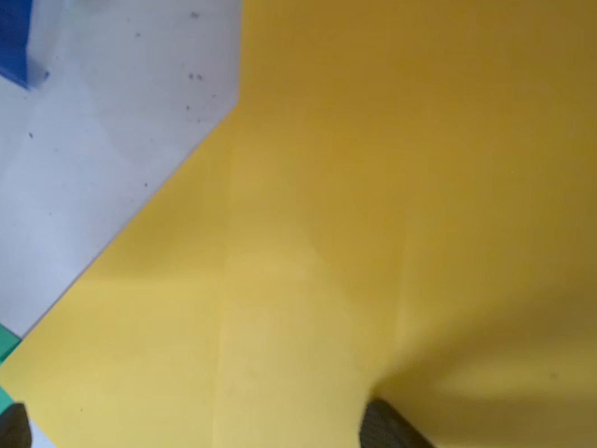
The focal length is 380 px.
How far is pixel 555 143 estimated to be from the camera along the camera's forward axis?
8.8 cm

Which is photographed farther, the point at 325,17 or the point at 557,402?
the point at 557,402

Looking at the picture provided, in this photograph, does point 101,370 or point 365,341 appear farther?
point 101,370

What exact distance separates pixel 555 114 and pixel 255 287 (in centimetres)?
7.3

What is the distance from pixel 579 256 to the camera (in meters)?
0.095

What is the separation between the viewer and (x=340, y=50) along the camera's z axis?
8.5 centimetres

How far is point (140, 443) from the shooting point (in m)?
0.139

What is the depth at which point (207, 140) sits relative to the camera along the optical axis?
0.094 m

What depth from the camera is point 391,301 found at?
0.104 m

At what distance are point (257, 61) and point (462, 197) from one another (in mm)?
53

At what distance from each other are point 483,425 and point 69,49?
0.464ft

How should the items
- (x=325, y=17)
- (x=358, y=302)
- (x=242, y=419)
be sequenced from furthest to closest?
(x=242, y=419) > (x=358, y=302) > (x=325, y=17)

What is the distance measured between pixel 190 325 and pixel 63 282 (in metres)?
0.049

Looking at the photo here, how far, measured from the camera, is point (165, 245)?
0.107 metres

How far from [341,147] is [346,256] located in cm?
2.6

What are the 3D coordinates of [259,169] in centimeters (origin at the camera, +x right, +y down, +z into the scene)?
(-1.0, -1.3, 9.5)

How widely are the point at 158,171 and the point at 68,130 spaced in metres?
0.031

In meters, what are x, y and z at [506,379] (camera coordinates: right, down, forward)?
(0.046, 0.033, 0.107)

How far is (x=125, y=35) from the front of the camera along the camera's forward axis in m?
0.087

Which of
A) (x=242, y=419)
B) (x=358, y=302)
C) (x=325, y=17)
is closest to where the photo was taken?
(x=325, y=17)

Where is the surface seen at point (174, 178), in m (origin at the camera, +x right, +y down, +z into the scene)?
(-0.034, -0.011, 0.099)

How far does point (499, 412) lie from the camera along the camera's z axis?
11.1cm

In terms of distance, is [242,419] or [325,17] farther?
[242,419]
